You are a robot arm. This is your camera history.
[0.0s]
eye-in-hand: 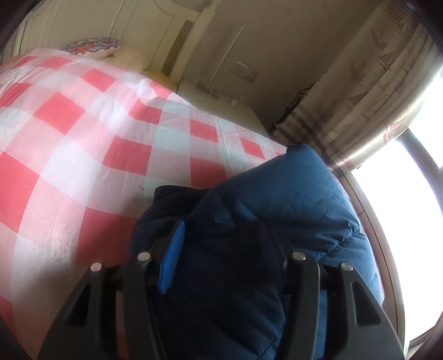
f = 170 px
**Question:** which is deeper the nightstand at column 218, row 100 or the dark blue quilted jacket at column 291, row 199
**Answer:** the nightstand

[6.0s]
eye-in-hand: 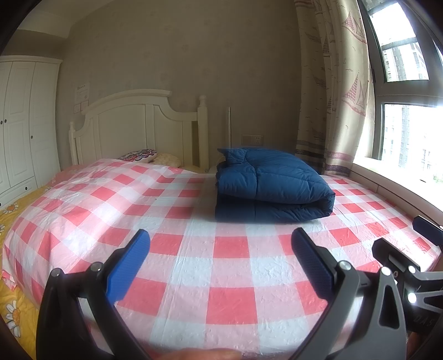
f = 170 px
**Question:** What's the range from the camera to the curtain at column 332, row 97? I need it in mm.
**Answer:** 625 millimetres

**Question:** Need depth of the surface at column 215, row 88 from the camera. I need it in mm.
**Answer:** 1183 millimetres

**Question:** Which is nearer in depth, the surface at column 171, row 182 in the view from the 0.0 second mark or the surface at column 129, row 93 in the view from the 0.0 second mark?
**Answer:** the surface at column 171, row 182 in the view from the 0.0 second mark

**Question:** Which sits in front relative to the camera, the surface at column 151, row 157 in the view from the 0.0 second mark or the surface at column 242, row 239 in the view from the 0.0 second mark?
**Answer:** the surface at column 242, row 239 in the view from the 0.0 second mark

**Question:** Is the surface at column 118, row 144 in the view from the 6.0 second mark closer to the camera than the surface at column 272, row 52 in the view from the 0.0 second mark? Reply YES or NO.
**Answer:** NO

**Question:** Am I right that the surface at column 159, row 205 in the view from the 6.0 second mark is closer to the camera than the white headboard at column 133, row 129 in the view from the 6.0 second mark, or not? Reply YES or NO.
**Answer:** YES

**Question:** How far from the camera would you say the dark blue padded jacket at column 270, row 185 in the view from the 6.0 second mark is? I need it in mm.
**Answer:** 301 millimetres

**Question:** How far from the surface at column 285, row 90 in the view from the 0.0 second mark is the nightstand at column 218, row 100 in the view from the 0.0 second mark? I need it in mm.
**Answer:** 509 millimetres

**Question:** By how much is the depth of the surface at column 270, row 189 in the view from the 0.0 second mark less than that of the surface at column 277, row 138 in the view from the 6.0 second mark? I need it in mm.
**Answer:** 1152 millimetres

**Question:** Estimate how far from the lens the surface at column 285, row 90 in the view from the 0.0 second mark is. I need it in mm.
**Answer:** 1011 millimetres

